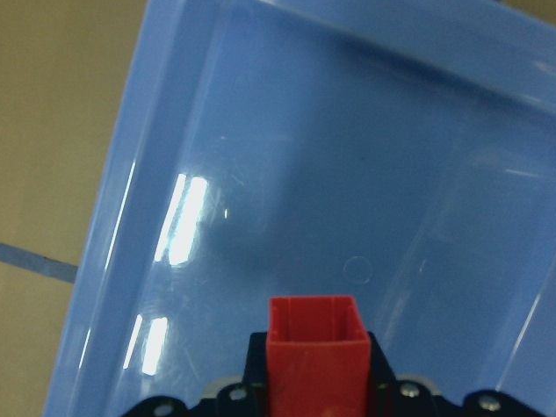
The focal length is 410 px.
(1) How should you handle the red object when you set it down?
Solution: Lower it gently onto a flat surface and open your jaws slowly so it doesn't tip or drop.
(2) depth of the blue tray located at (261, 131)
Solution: around 8 inches
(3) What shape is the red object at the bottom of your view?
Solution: Boxy, with square edges
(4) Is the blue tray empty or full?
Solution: Nothing is lying in the part of the blue tray that's in view, so it looks empty.
